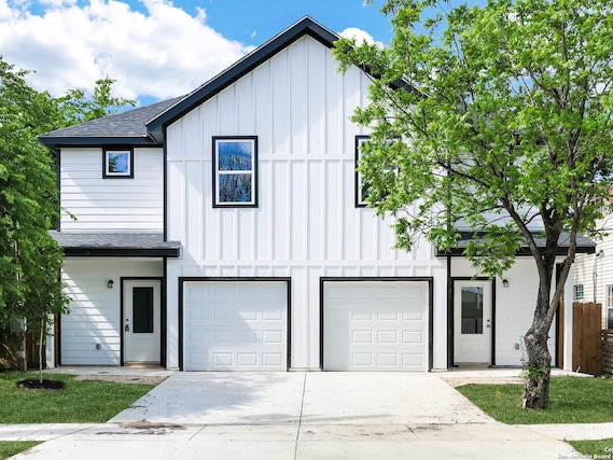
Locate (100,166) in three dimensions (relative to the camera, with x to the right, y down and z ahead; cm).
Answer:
(-524, -162, 1585)

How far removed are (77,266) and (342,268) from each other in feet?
21.7

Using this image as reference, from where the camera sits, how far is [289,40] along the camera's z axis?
1458 cm

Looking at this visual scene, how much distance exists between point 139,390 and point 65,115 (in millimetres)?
22861

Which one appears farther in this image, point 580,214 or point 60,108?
point 60,108

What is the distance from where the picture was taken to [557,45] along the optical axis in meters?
9.46

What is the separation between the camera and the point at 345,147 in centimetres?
1477

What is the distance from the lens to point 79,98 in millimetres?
32250

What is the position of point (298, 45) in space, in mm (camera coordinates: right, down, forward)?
(-179, -4365, 14749)

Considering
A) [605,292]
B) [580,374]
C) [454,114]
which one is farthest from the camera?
[605,292]

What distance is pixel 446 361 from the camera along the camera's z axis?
14642 mm

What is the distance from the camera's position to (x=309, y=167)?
14.8 metres

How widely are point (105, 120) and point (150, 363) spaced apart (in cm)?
682

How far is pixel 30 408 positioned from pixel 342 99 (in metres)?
9.24

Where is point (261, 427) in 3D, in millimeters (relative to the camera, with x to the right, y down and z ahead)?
(-683, 2976, 9397)

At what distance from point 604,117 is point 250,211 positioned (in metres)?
8.23

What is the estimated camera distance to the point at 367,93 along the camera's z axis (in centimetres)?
1464

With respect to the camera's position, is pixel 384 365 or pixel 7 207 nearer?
pixel 7 207

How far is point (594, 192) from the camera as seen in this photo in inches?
397

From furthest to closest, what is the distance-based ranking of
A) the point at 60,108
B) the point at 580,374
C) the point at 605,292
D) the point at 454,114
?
the point at 60,108 → the point at 605,292 → the point at 580,374 → the point at 454,114

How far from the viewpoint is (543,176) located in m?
9.75

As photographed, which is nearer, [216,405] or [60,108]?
[216,405]

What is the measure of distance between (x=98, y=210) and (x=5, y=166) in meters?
4.64
